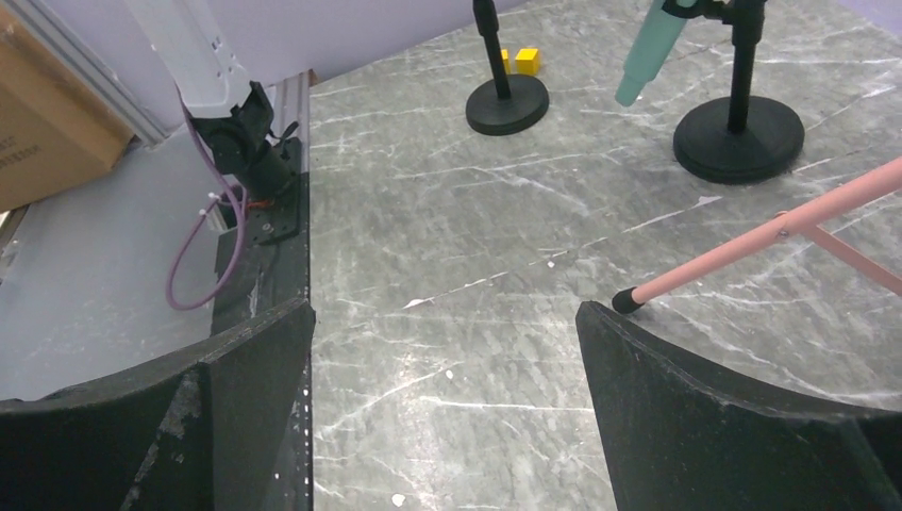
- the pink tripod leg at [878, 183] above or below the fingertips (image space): above
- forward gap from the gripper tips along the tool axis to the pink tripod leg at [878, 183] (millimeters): 86
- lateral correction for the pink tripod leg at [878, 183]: right
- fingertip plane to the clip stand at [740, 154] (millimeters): 279
